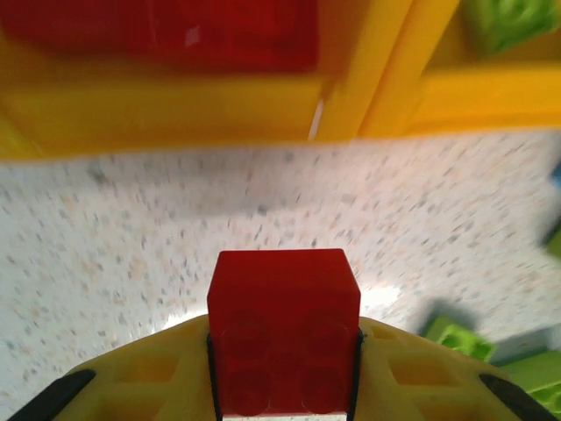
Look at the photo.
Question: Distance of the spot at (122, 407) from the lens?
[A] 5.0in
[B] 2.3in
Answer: [B]

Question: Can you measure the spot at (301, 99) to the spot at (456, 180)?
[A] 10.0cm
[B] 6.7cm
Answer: [A]

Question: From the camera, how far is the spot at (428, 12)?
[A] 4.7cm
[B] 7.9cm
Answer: [B]

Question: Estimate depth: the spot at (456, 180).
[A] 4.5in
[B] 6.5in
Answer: [B]

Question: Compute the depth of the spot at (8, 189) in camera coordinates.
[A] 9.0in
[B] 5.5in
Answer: [B]

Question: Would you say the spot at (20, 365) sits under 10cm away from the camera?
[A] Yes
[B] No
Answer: [B]

